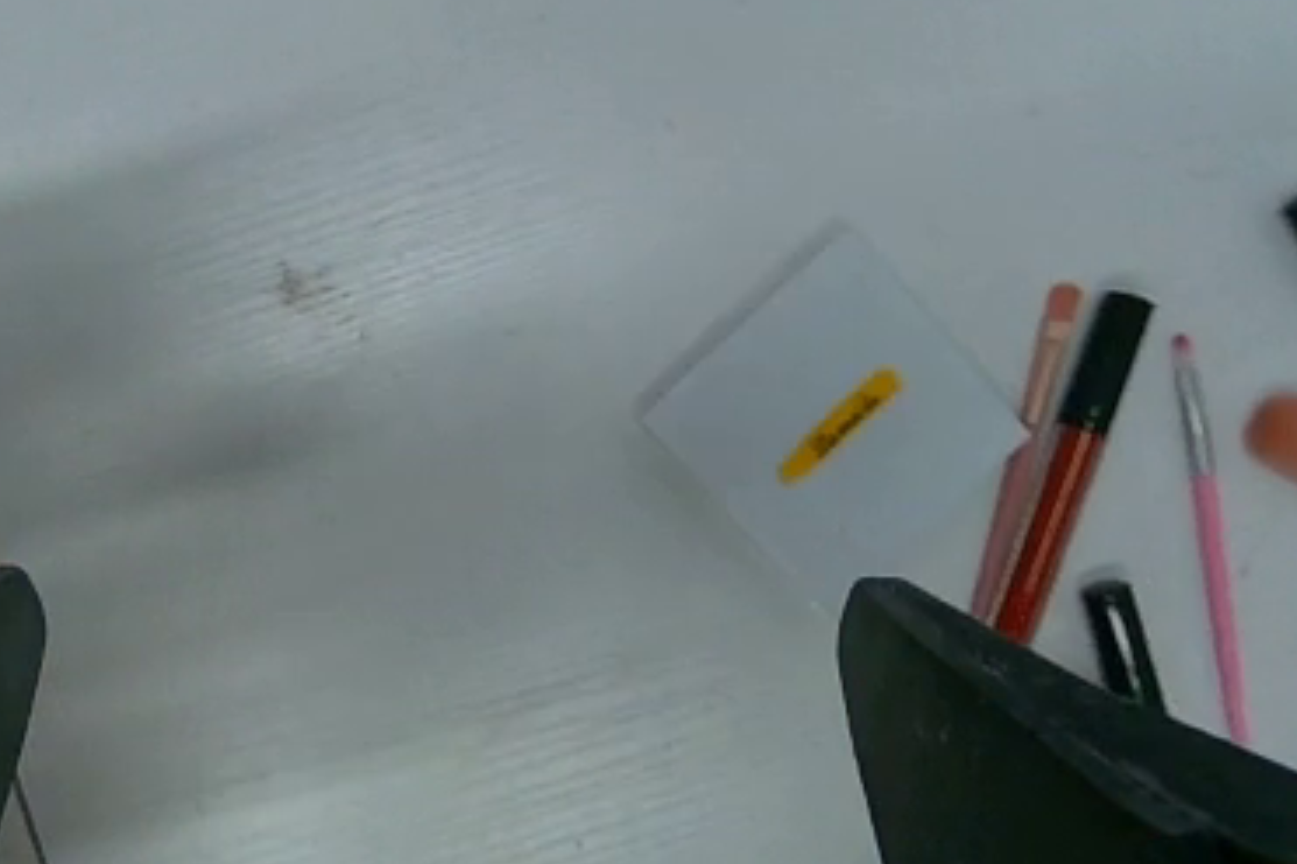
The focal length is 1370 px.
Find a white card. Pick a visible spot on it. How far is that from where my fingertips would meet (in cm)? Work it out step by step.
Where the fingertips would meet: at (437, 597), depth ~ 14.9 cm
White card: at (833, 418), depth ~ 36.5 cm
Ahead = object depth - fingertip depth = 36.5 - 14.9 = 21.6 cm
Right of the fingertips ~ 9.8 cm
Down from the fingertips ~ -2.3 cm
Total distance = sqrt(ahead**2 + right**2 + down**2) = sqrt(21.6**2 + 9.8**2 + (-2.3)**2) = 23.8 cm
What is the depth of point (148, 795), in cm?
38.0
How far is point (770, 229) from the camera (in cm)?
37.0
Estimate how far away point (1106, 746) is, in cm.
9.3
